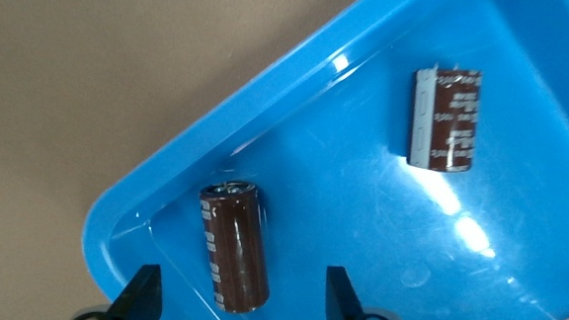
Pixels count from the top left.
[INFO] delta to the tray located at x=274, y=86 (gripper frame) (centimetres): right: 1, then up: 9, then forward: 1
[INFO] Image vertical correction to aim the jaws at the brown capacitor located at x=235, y=246: up
